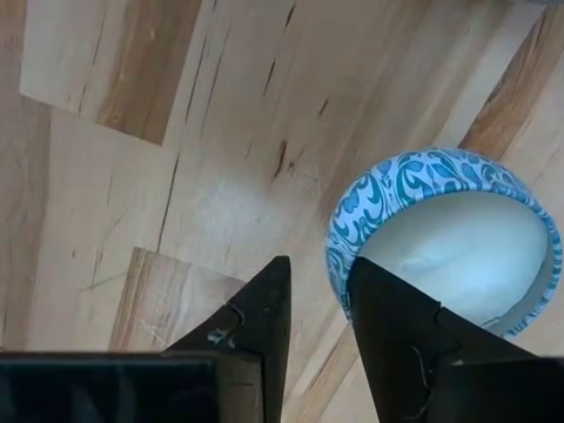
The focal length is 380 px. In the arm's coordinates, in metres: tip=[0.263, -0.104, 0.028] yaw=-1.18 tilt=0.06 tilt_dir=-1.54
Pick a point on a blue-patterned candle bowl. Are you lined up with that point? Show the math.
Blue-patterned candle bowl: at (429, 174)
Going straight down, the gripper lands at: (307, 234)
Gap right in the picture ≈ 0.025 m
Gap up in the picture ≈ 0.033 m
Picture right, in the arm's axes = (cos(yaw), sin(yaw)) = (cos(-1.18), sin(-1.18)) = (0.381, -0.925)
Picture up, in the arm's axes = (-sin(yaw), cos(yaw)) = (0.925, 0.381)
Move = gap right × picture right + gap up × picture up = 0.025 × (0.381, -0.925) + 0.033 × (0.925, 0.381) = (0.040, -0.011) m
Target = tip + move = (0.263, -0.104) + (0.040, -0.011) = (0.303, -0.115) m
Length of the move = √(0.040² + (-0.011)²) = 0.041 m
Lined up (within 0.02 m)? 0.041 ≥ 0.02, so no
